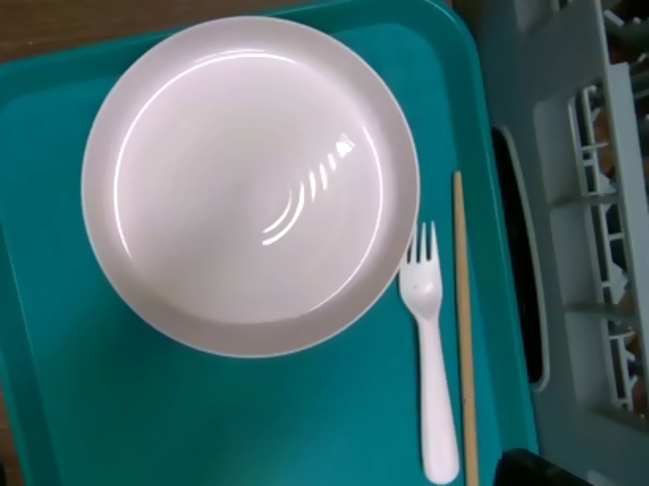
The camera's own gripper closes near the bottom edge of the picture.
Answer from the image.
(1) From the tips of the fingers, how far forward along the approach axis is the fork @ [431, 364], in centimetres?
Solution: 18.1 cm
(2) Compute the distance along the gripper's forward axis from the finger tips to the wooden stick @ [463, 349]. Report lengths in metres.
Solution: 0.190 m
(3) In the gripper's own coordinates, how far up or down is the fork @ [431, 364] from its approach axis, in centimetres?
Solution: Down: 10.3 cm
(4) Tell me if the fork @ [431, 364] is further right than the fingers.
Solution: Yes
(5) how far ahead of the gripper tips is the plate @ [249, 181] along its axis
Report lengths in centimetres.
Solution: 22.3 cm
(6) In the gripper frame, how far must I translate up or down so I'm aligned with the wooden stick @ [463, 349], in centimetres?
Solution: Down: 9.8 cm
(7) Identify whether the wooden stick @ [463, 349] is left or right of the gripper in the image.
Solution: Right
